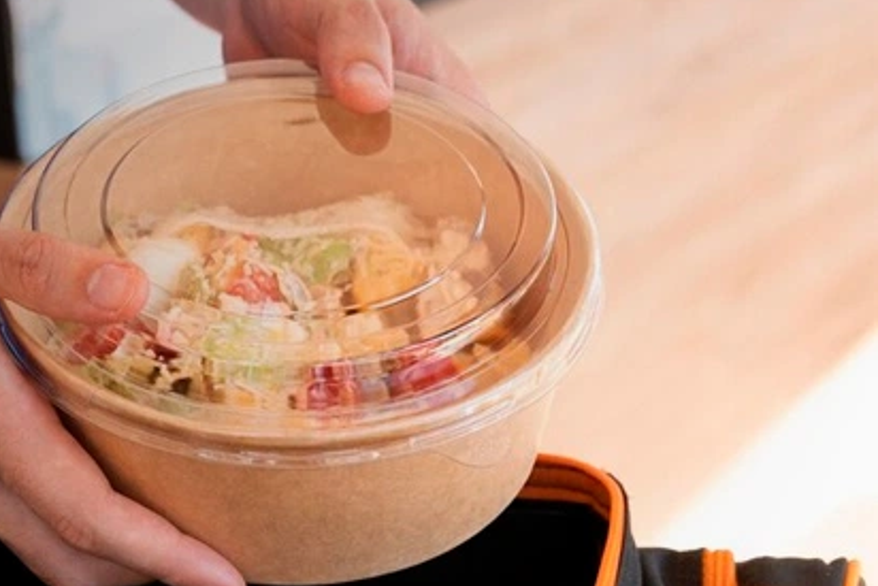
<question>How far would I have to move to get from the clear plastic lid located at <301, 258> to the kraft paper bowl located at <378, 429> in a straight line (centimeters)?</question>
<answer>The distance is about 7.9 cm.</answer>
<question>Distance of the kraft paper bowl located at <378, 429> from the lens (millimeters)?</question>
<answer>Around 581 mm.</answer>
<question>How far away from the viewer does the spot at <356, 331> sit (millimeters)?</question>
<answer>615 mm, roughly.</answer>
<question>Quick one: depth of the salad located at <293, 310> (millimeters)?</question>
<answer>That's 622 mm.</answer>
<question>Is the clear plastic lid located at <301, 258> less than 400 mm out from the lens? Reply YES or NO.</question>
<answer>NO</answer>
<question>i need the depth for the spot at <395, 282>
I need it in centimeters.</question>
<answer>Depth: 63.1 cm.</answer>
